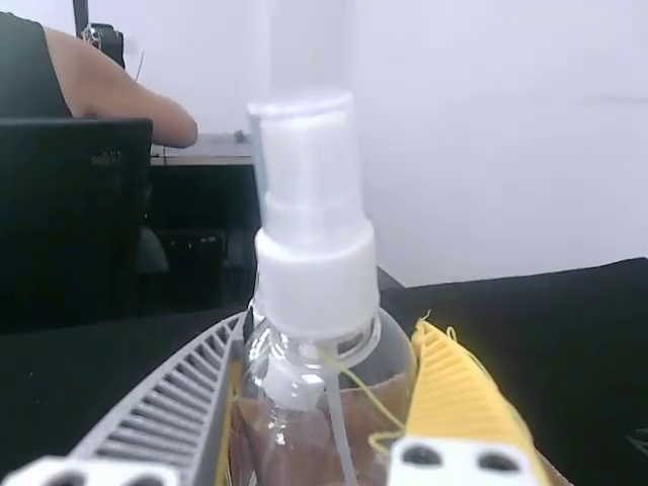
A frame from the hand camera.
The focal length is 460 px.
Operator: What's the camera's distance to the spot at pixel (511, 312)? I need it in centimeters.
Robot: around 51.6 centimeters
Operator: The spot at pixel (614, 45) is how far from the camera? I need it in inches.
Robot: around 26.4 inches
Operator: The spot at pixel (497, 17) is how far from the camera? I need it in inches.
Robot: around 34.8 inches
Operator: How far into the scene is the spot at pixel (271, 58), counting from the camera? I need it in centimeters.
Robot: around 164.2 centimeters
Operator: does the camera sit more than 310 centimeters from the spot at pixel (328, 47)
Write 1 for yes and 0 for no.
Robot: 0
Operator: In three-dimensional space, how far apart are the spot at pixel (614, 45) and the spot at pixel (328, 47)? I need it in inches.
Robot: around 37.3 inches
